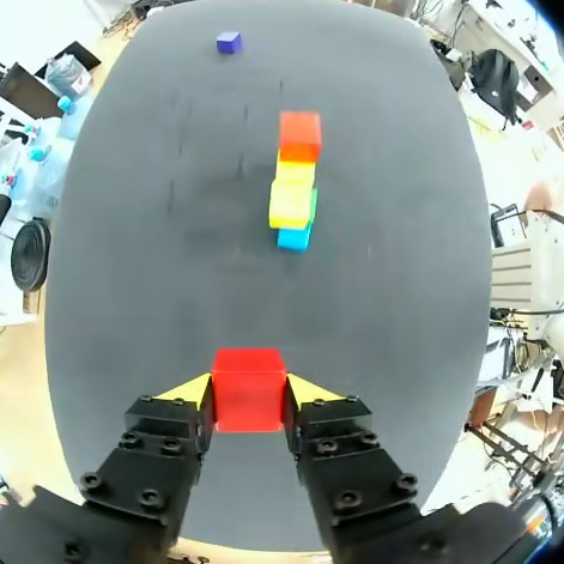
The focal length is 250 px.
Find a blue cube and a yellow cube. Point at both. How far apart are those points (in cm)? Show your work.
Blue cube: at (296, 240), depth ≈ 24.3 cm
Yellow cube: at (290, 207), depth ≈ 18.7 cm
Offset across the image ≈ 2.2 cm
Depth offset = 24.3 − 18.7 = 5.6 cm
Total distance = √(offset across the image² + depth offset²) = √(2.2² + 5.6²) = 6.0 cm
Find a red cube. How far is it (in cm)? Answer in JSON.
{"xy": [248, 375], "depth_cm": 9.8}
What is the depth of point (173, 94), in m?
0.298
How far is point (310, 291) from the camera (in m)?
0.270
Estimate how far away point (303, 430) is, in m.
0.070
